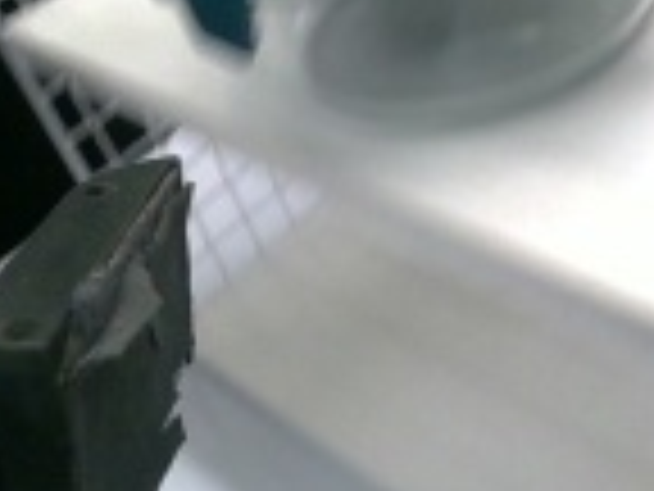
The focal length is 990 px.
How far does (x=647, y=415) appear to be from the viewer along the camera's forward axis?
0.401 metres

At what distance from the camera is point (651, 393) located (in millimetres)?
408

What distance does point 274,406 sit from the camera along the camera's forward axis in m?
0.472

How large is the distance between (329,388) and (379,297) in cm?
5.8

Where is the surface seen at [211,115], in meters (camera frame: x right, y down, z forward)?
(-0.035, -0.041, 0.308)

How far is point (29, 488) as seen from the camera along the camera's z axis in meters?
0.076

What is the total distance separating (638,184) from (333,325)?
0.285 meters

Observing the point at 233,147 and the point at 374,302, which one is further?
the point at 374,302

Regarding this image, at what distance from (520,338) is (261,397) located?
0.126 metres

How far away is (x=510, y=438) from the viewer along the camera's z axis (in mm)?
415

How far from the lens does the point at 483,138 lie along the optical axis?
0.836 ft

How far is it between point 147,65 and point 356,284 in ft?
0.663

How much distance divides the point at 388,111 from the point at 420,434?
0.199m

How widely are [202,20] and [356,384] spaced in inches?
9.72

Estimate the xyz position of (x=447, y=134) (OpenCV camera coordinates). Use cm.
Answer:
(3.2, -3.0, 26.0)

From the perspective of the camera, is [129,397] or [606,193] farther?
[606,193]

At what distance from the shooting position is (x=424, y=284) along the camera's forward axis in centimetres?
49.9

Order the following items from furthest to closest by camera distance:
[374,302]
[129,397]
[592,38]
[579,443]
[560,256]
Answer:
[374,302] → [579,443] → [592,38] → [560,256] → [129,397]

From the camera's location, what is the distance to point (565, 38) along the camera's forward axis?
0.261 m

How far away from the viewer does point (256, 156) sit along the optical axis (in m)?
0.292

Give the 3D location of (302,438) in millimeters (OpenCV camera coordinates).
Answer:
(-11, 90, 472)

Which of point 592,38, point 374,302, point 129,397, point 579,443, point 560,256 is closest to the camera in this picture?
point 129,397
